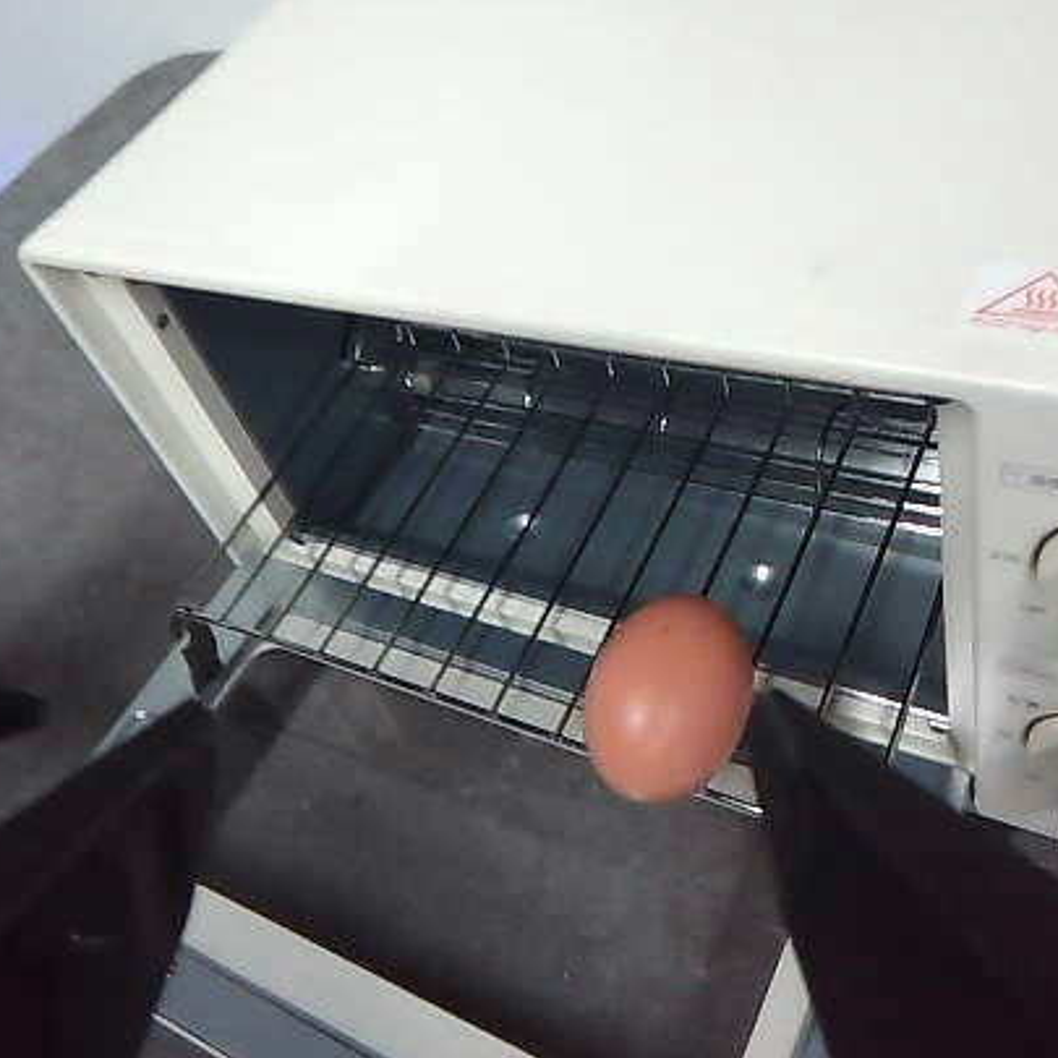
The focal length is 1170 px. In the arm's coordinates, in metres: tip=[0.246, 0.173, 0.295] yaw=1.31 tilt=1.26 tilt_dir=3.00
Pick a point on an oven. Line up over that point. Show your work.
Oven: pixel (722, 116)
Going straight down, the gripper lands at: (649, 1027)
Offset right in the picture ≈ 0.048 m
Offset up in the picture ≈ 0.227 m
Picture right, in the arm's axes = (cos(yaw), sin(yaw)) = (cos(1.31), sin(1.31)) = (0.258, 0.966)
Picture up, in the arm's axes = (-sin(yaw), cos(yaw)) = (-0.966, 0.258)
Move = offset right · picture right + offset up · picture up = 0.048 · (0.258, 0.966) + 0.227 · (-0.966, 0.258) = (-0.207, 0.105) m
New position = tip + move = (0.246, 0.173) + (-0.207, 0.105) = (0.039, 0.278) m
Length of the move = √((-0.207)² + 0.105²) = 0.232 m
Lined up to begin with (within 0.02 m)? 0.232 ≥ 0.02, so no
